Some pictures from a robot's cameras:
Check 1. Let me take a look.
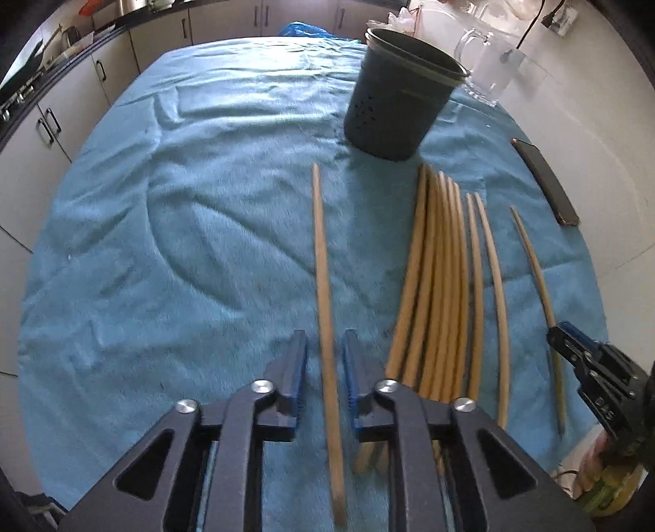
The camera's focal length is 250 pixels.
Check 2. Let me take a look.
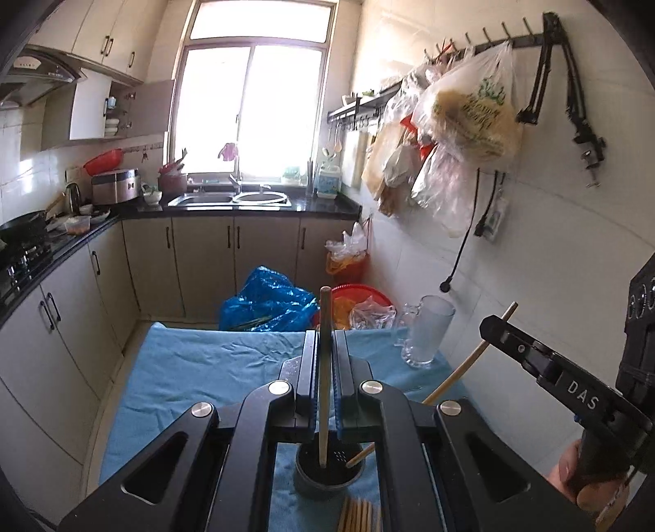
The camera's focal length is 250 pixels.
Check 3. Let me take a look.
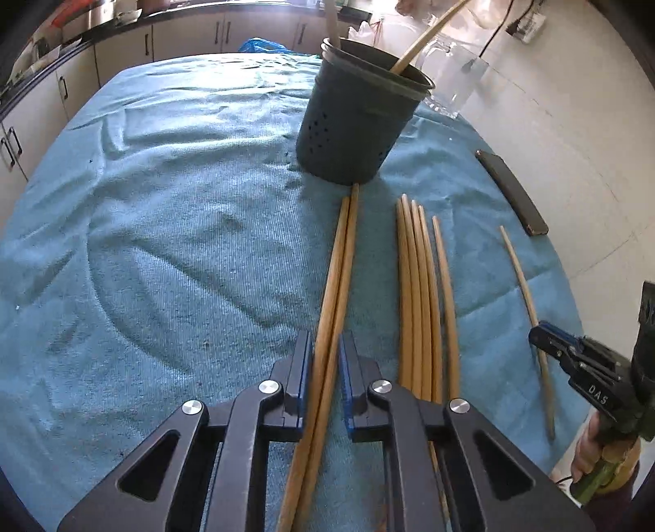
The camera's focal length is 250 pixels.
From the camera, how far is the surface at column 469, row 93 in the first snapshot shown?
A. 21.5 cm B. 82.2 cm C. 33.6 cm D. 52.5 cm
C
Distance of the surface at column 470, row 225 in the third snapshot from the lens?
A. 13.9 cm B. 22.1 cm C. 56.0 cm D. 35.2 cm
B
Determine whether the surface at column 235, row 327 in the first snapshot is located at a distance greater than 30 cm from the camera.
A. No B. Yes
A
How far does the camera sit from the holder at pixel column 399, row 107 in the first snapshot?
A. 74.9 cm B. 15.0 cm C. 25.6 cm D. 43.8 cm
B
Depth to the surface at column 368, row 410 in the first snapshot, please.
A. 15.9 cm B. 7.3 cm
B
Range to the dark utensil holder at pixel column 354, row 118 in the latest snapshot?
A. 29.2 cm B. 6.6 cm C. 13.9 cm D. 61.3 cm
C
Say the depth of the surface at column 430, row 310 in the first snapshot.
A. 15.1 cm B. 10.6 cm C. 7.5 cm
A
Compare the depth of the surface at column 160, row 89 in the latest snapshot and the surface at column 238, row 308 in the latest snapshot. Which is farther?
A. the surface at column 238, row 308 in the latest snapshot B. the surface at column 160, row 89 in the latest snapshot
B
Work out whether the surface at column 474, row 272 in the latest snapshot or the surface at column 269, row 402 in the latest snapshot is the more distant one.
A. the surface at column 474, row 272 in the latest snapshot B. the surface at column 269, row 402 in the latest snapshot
A
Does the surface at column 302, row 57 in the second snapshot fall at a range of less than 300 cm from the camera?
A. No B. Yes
B
